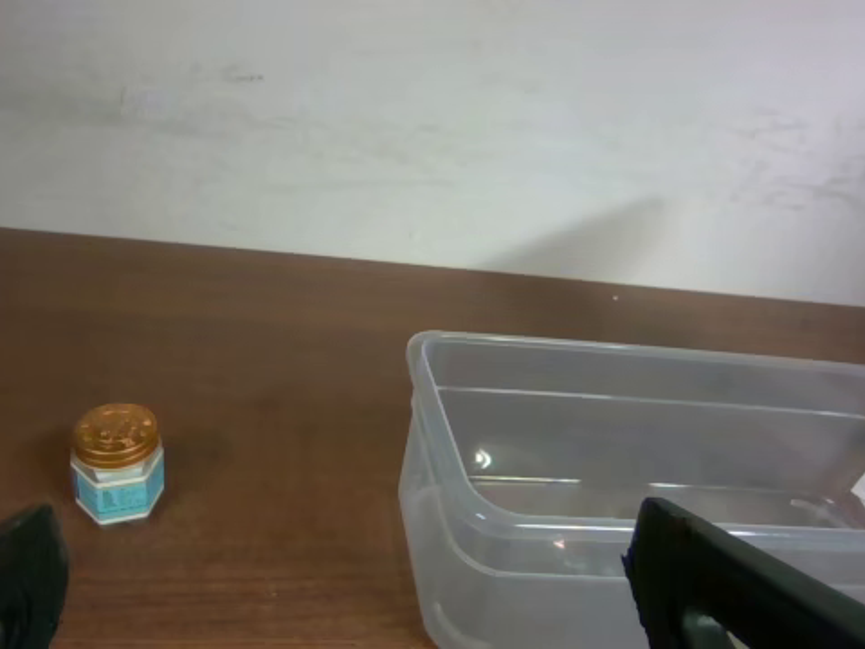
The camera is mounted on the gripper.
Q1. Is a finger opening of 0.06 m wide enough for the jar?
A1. yep

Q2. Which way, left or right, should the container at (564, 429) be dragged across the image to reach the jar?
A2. left

